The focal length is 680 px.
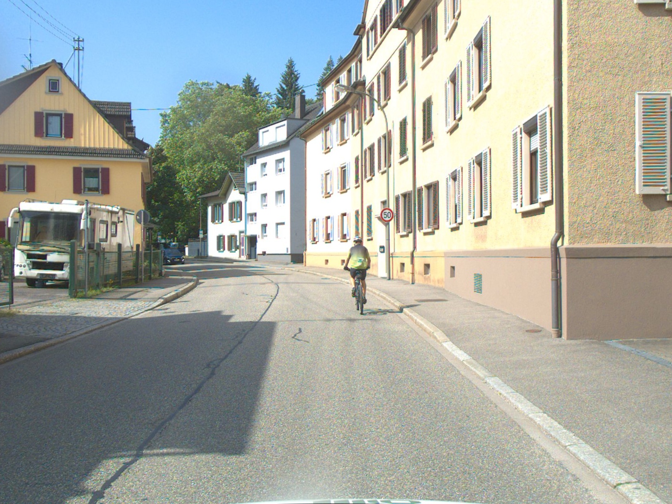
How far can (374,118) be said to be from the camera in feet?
108

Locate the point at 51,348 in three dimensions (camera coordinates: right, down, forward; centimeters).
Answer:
(-503, 162, 1198)

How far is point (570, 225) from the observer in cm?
1066

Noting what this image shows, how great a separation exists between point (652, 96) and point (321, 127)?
36.0 meters

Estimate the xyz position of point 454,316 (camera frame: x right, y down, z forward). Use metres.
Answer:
(2.51, 1.29, 14.39)

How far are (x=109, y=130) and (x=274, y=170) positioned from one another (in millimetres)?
28838

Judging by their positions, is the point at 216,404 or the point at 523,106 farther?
the point at 523,106

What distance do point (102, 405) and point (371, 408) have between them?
277 cm

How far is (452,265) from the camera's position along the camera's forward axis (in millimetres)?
20717

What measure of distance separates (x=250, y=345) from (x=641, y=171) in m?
6.67

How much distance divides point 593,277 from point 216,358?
574 cm

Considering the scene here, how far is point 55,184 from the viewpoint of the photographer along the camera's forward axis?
34536 mm

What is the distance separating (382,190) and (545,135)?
20.1 m

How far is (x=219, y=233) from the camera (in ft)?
243

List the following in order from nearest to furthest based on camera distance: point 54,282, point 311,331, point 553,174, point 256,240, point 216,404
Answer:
point 216,404, point 553,174, point 311,331, point 54,282, point 256,240

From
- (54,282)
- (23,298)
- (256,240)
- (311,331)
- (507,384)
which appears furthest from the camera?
(256,240)

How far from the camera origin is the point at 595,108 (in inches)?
420

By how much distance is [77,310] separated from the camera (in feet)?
60.4

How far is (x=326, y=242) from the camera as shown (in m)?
44.7

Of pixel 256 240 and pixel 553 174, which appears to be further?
pixel 256 240

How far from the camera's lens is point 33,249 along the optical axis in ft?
80.2

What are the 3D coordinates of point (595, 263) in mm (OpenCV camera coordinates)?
(4034, 177, 10575)
